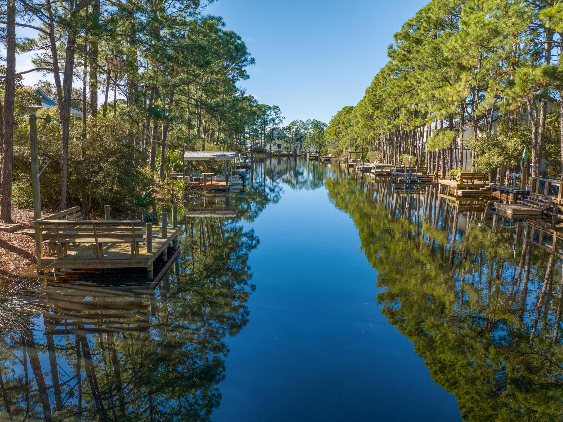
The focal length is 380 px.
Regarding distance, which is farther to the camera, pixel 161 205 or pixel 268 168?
pixel 268 168

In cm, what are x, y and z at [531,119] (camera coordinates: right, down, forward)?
(1440, -528, 2178)

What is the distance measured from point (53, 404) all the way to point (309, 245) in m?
8.95

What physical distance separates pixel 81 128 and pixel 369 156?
52.9m

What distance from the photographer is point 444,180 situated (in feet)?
96.6

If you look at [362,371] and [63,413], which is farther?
[362,371]

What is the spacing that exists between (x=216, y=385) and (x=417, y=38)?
34.8 metres

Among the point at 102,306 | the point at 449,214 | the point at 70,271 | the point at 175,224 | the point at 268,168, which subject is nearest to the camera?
the point at 102,306

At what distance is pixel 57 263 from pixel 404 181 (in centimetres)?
3061

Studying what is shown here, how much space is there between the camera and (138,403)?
451cm

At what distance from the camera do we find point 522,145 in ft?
76.0

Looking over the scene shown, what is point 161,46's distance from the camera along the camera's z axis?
12251 mm

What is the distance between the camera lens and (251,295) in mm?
8141

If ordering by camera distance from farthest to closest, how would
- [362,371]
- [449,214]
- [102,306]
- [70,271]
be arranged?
1. [449,214]
2. [70,271]
3. [102,306]
4. [362,371]

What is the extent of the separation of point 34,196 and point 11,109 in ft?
8.79

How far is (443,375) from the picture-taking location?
17.1 ft

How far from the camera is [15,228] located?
9619mm

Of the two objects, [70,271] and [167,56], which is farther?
[167,56]

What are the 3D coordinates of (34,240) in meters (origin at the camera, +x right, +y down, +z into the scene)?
(-6.37, 0.76, 9.74)

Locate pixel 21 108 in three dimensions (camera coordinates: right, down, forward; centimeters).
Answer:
(-1145, -450, 1661)

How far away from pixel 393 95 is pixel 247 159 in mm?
31494

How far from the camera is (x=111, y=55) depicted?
40.8ft

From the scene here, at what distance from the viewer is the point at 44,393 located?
4.69 m
